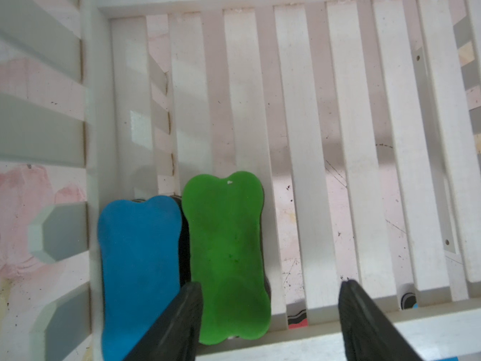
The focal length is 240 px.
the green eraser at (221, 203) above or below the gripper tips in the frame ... Above.
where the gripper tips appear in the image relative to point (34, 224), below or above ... Below.
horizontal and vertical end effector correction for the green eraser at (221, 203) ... Left: 2.3 cm, then up: 1.9 cm.
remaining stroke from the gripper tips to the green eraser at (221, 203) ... 3.0 cm.
